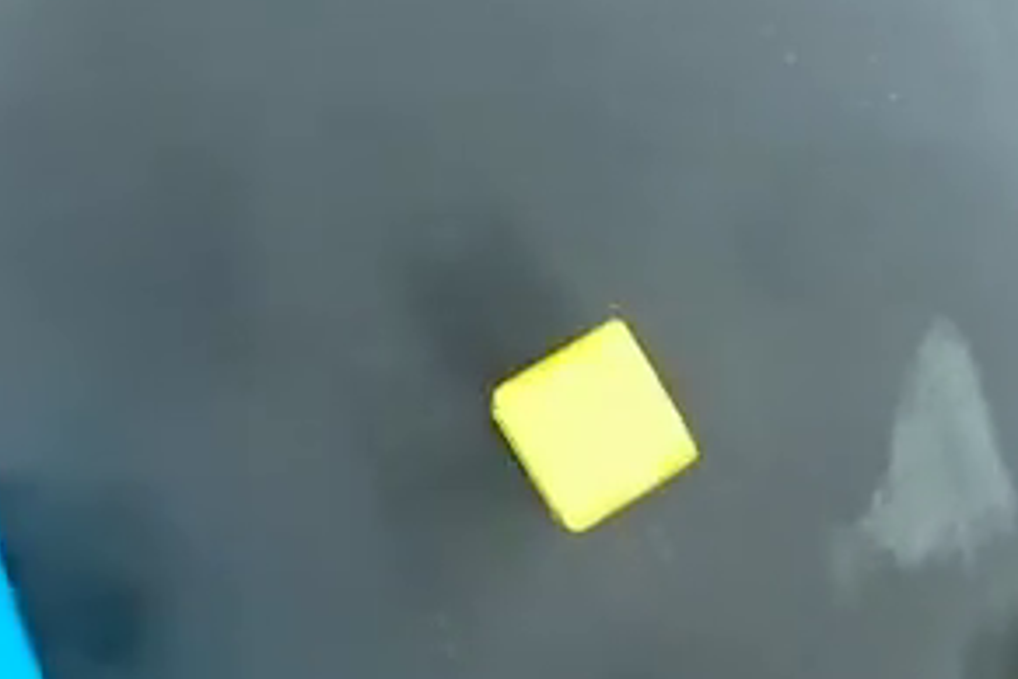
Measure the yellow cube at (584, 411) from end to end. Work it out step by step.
Physical size ≈ 3.2 cm
Edge pixels: (550, 354), (635, 495)
Apparent size = √((635 - 550)² + (495 - 354)²) = 165 px
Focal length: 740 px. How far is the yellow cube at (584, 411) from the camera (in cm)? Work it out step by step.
Distance from the camera = focal length × physical size / apparent size = 740 × 3.2 / 165 = 14.4 cm
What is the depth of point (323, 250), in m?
0.172
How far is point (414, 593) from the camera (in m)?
0.170
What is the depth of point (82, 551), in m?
0.174
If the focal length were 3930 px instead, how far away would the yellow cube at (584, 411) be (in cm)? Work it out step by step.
Distance from the camera = focal length × physical size / apparent size = 3930 × 3.2 / 165 = 76.2 cm
